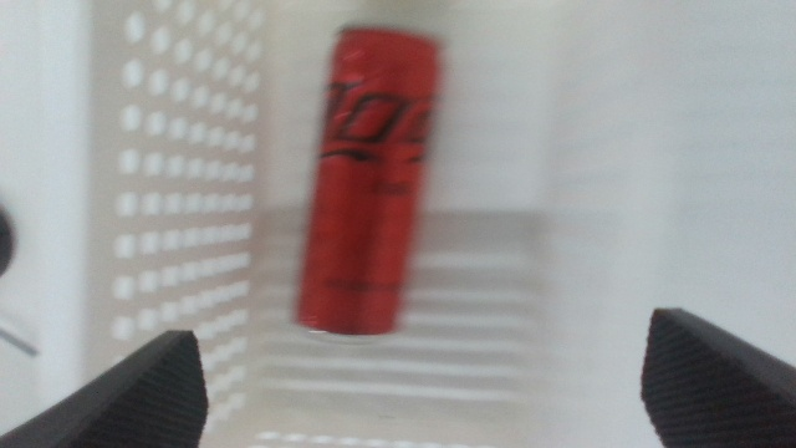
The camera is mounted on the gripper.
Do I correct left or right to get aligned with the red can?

Left

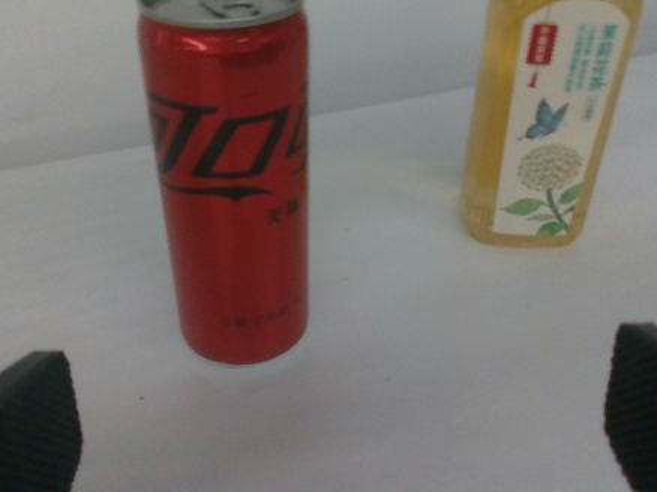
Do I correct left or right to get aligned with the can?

Left

